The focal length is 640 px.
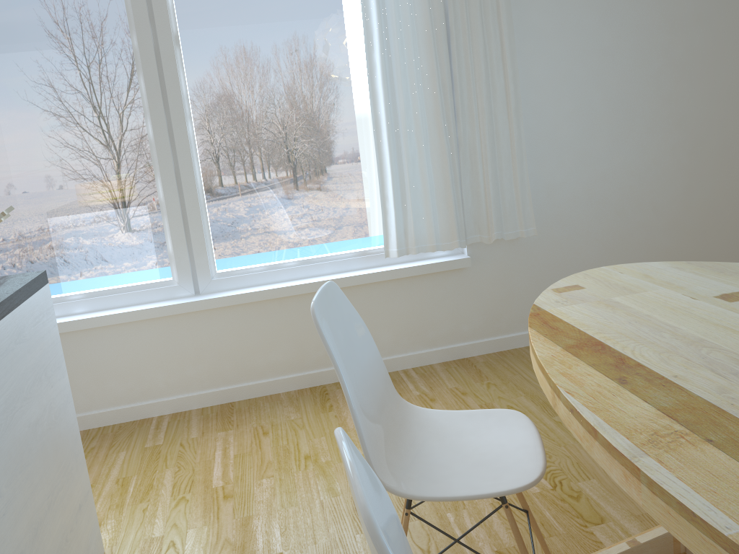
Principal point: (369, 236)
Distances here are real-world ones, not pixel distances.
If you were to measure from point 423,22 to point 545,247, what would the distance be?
131cm

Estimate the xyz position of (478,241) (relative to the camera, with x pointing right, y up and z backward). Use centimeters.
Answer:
(55, -2, -319)

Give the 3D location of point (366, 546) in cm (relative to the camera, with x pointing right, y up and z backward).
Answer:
(-1, -95, -196)

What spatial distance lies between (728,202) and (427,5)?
2.04 m

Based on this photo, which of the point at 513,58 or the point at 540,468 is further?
the point at 513,58

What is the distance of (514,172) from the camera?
3.20 meters

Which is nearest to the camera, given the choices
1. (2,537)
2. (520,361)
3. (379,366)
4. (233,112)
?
(2,537)

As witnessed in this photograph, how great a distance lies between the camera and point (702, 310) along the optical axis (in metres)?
1.58

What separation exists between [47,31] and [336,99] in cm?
132

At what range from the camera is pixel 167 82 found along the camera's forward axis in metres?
2.93

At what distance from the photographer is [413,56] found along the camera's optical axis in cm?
298

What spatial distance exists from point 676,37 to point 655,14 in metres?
0.17

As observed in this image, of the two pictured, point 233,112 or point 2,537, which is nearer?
point 2,537

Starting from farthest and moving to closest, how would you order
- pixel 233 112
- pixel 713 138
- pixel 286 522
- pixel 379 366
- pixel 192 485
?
1. pixel 713 138
2. pixel 233 112
3. pixel 192 485
4. pixel 286 522
5. pixel 379 366

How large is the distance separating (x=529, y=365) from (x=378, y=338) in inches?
30.1

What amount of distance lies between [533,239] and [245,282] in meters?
1.50

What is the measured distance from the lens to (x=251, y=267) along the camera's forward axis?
3156mm

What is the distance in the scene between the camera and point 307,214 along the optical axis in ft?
10.4

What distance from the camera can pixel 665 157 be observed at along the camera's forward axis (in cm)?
344

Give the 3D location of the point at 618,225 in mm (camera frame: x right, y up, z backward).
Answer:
(1343, 61, -3442)

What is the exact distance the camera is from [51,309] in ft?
6.28

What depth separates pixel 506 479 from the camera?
1418mm

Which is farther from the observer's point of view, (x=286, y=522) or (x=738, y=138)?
(x=738, y=138)
